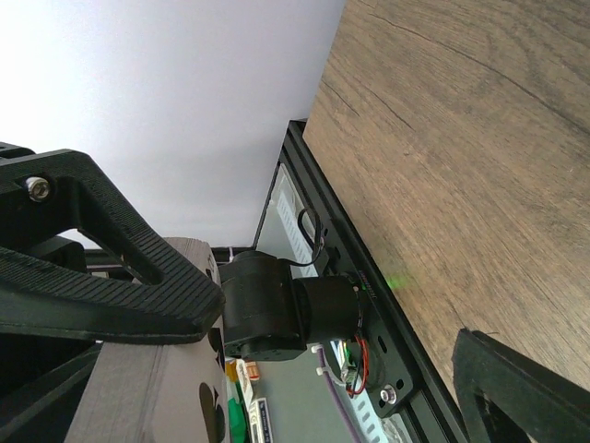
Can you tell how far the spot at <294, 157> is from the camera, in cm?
approx. 52.6 centimeters

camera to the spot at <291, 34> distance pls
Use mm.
approx. 461 millimeters

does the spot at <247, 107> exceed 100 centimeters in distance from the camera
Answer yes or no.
no

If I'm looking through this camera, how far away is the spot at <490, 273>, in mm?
approx. 228 millimeters

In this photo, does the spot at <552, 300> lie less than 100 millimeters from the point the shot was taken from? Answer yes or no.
no

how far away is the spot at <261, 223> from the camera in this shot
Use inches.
approx. 26.5 inches

